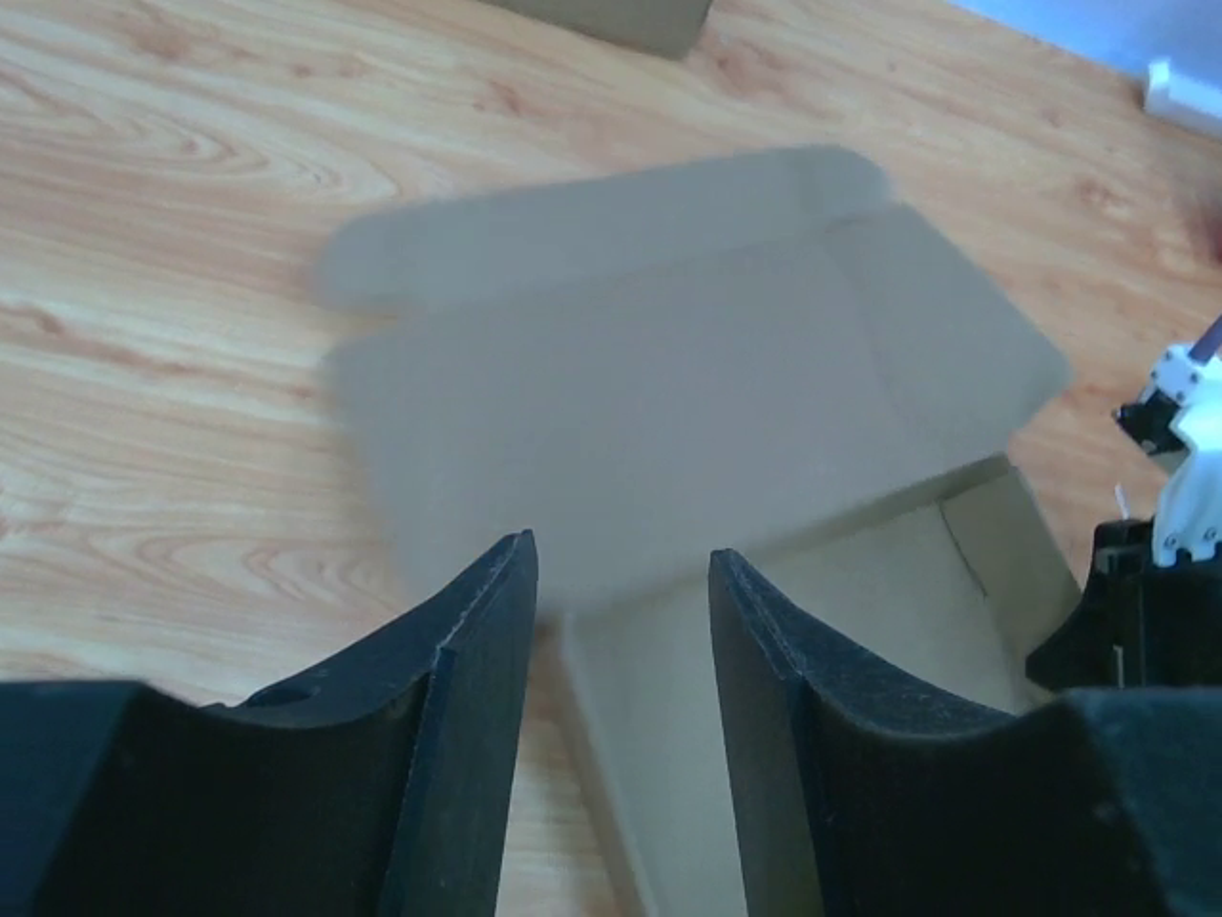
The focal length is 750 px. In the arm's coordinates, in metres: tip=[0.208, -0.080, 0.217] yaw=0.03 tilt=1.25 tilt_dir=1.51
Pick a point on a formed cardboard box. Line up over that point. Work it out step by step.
Formed cardboard box: at (659, 367)
Going straight down, the gripper lands at: (488, 660)
Error right in the image ≈ 0.081 m
Error up in the image ≈ 0.165 m
Image right, in the arm's axes = (cos(yaw), sin(yaw)) = (cos(0.03), sin(0.03)) = (1.000, 0.030)
Image up, in the arm's axes = (-sin(yaw), cos(yaw)) = (-0.030, 1.000)
Move = error right × image right + error up × image up = 0.081 × (1.000, 0.030) + 0.165 × (-0.030, 1.000) = (0.076, 0.167) m
New position = tip + move = (0.208, -0.080) + (0.076, 0.167) = (0.284, 0.087) m
Distance to move = √(0.076² + 0.167²) = 0.183 m
Lined up before moving (within 0.02 m)? 0.183 ≥ 0.02, so no
